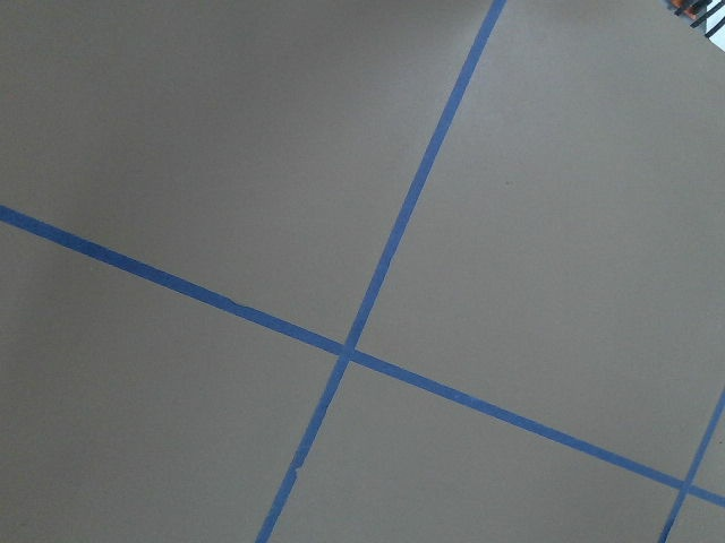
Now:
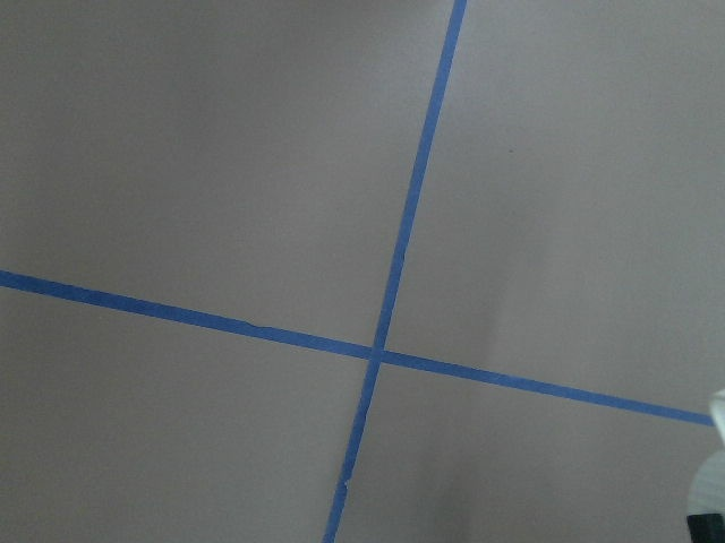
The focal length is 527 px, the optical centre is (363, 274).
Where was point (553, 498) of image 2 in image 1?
[494, 523]
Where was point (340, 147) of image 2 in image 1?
[346, 150]
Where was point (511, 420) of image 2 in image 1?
[466, 439]
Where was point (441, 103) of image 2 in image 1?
[448, 126]
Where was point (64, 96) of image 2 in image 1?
[96, 57]
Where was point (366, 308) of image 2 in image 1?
[344, 306]
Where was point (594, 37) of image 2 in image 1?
[604, 90]
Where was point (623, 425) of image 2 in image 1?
[574, 465]
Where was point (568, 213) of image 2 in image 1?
[553, 251]
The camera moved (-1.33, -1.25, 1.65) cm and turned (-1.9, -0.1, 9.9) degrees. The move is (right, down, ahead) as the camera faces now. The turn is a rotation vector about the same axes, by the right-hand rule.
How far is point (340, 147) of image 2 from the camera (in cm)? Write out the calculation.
Same point in image 1: (346, 150)
Lens distortion: small
Corrected for the turn = (346, 150) rotated by (1.9, 0.1, -9.9) degrees = (324, 136)
Shift in x = 324 - 340 = -16 px
Pixels from centre = 324 - 363 = -39 px
Depth = (focal length × move right - pixels from centre × move ahead) / shift = (527 × (-1.33) - (-39) × 1.65) / (-16) = (-700.91 - (-64.35)) / (-16) = -636.56 / (-16) = 39.8 cm
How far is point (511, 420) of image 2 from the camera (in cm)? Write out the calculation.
Same point in image 1: (466, 439)
Lens distortion: small
Corrected for the turn = (466, 439) rotated by (1.9, 0.1, -9.9) degrees = (491, 400)
Shift in x = 491 - 511 = -20 px
Pixels from centre = 491 - 363 = 128 px
Depth = (focal length × move right - pixels from centre × move ahead) / shift = (527 × (-1.33) - 128 × 1.65) / (-20) = (-700.91 - 211.2) / (-20) = -912.11 / (-20) = 45.6 cm
